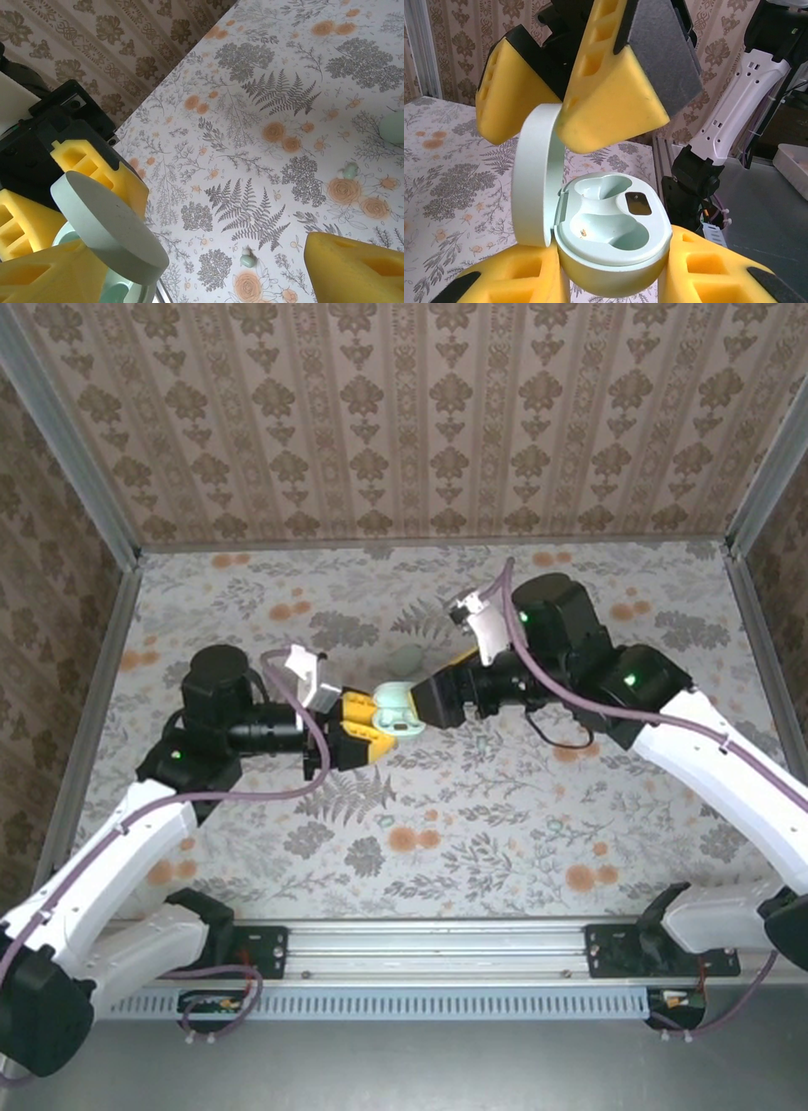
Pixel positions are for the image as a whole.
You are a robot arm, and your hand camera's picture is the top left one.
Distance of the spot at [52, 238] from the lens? 12.9 cm
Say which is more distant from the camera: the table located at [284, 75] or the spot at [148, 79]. the spot at [148, 79]
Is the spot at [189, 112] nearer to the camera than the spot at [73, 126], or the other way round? the spot at [73, 126]
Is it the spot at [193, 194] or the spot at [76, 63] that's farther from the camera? the spot at [76, 63]
